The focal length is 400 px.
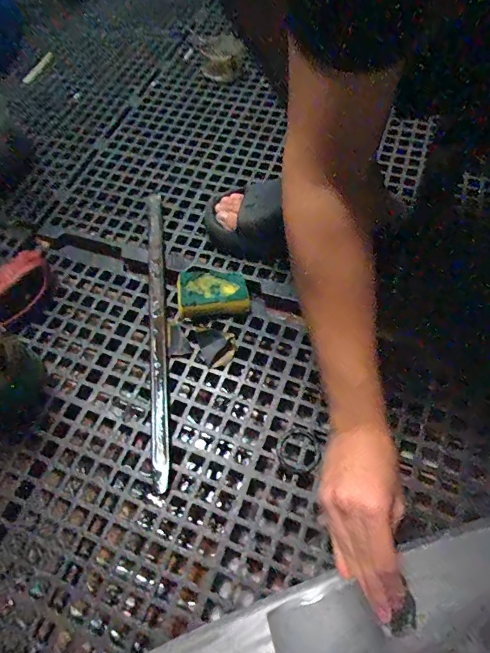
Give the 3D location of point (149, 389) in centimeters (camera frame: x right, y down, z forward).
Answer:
(-12.3, 8.2, 51.7)

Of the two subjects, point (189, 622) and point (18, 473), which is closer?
point (189, 622)

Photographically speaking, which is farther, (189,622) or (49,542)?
(49,542)

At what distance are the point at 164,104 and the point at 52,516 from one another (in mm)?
765

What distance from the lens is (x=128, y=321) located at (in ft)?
1.861

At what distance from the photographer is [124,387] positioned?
20.55 inches

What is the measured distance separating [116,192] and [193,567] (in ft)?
1.907

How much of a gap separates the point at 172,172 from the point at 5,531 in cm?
59.4

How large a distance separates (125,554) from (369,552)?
10.26 inches

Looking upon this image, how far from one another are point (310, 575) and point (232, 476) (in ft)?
0.412

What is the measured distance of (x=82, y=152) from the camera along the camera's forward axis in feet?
2.444

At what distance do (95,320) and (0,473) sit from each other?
0.728 feet

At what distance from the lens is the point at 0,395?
19.20 inches

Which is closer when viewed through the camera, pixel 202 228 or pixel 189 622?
pixel 189 622

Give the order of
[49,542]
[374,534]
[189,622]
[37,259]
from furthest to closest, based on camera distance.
1. [37,259]
2. [49,542]
3. [189,622]
4. [374,534]

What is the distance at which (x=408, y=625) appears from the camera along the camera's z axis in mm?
336

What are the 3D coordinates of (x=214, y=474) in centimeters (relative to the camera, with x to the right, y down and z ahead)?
(-3.5, 17.0, 45.9)

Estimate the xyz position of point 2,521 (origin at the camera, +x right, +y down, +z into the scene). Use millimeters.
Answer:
(-270, 217, 444)

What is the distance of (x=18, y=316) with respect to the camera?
0.554 meters

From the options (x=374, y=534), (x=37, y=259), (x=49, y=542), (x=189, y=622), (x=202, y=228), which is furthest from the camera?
(x=202, y=228)

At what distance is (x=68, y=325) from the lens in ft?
1.878

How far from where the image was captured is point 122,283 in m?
0.601

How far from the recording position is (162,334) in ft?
1.809
